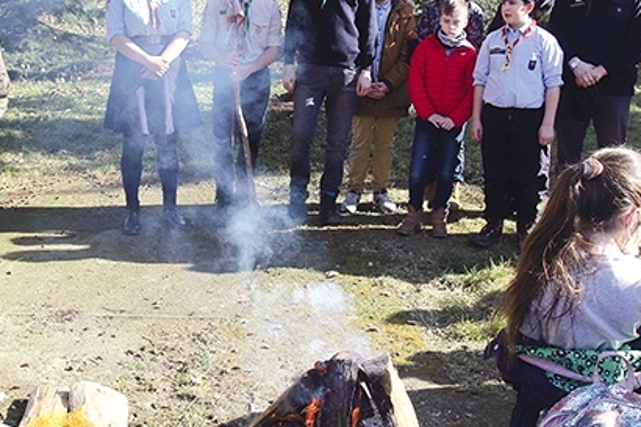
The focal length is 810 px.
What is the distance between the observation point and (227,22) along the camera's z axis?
6.10 meters

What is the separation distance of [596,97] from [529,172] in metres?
0.81

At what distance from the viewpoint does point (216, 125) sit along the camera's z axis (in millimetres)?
6364

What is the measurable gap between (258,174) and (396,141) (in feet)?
6.26

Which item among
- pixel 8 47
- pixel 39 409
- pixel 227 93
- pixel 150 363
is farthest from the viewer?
pixel 8 47

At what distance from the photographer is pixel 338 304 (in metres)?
5.20

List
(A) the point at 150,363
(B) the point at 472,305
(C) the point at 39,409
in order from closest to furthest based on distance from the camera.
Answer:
(C) the point at 39,409, (A) the point at 150,363, (B) the point at 472,305

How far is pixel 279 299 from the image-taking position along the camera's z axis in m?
5.21

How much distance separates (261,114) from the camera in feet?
20.9

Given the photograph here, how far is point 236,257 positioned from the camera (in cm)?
587

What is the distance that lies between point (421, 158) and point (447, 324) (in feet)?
5.26

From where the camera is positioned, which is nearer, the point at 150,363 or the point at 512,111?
the point at 150,363

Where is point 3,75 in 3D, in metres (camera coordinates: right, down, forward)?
(-2.37, -1.03, 6.00)

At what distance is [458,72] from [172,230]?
2.50 m

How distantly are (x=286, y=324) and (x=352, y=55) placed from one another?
88.7 inches

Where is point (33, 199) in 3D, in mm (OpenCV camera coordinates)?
(-2541, -124, 7139)

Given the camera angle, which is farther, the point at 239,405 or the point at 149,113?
the point at 149,113

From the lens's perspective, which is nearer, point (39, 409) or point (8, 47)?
point (39, 409)

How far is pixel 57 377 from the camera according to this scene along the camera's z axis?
4.19m

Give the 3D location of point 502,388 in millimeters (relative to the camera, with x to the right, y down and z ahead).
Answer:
(948, 910, 4302)

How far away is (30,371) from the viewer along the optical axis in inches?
167

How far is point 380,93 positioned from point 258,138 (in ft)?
3.40

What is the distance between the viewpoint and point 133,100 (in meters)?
6.00
